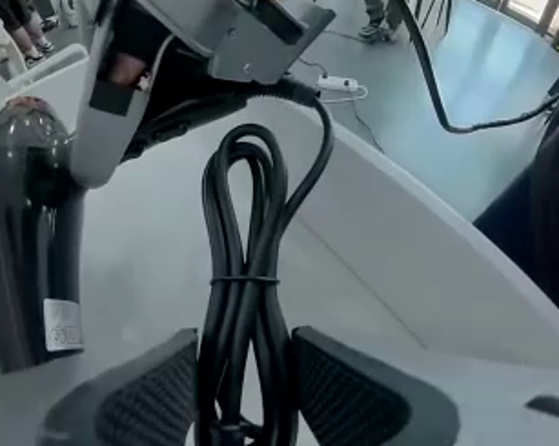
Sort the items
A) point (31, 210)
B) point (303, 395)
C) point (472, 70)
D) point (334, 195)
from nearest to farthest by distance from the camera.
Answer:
1. point (303, 395)
2. point (31, 210)
3. point (334, 195)
4. point (472, 70)

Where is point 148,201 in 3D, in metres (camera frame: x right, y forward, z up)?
(-0.138, 0.269, 0.022)

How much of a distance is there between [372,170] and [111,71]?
0.152 metres

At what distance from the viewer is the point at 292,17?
128mm

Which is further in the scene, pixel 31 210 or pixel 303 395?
pixel 31 210

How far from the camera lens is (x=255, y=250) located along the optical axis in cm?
10.7

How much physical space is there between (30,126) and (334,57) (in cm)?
190.3

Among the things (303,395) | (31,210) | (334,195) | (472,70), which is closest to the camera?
(303,395)

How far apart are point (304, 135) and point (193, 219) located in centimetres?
13.8

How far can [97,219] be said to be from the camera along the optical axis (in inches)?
10.03

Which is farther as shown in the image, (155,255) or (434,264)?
(155,255)

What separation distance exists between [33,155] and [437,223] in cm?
24.0

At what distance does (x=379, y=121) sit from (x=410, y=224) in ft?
4.572

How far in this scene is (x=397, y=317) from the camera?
0.223 meters

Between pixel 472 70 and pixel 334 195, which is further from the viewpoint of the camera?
pixel 472 70

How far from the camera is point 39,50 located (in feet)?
5.656

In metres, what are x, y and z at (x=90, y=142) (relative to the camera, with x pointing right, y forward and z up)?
(-0.101, 0.122, 0.042)

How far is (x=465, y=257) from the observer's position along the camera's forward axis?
139mm

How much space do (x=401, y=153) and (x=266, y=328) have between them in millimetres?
1370

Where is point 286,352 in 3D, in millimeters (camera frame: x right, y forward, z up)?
(3, 102, -49)

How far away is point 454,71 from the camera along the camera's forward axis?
5.600ft

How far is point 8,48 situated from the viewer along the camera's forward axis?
878mm

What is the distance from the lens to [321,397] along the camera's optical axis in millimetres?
84
